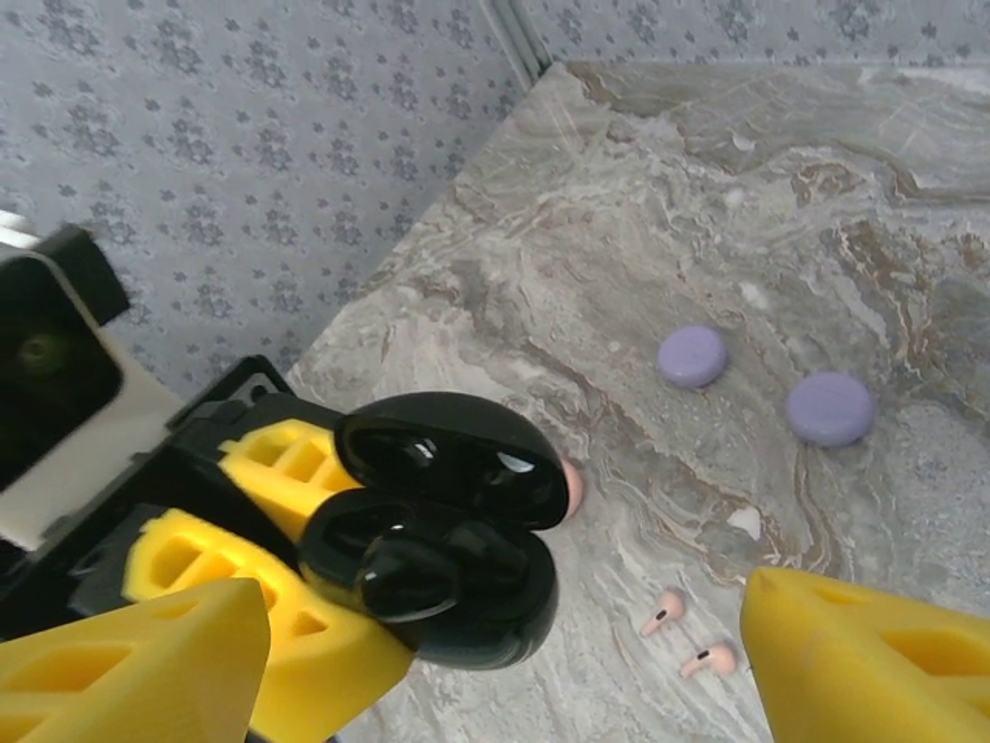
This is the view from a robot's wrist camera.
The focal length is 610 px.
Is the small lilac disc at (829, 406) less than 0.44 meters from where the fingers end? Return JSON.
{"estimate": true}

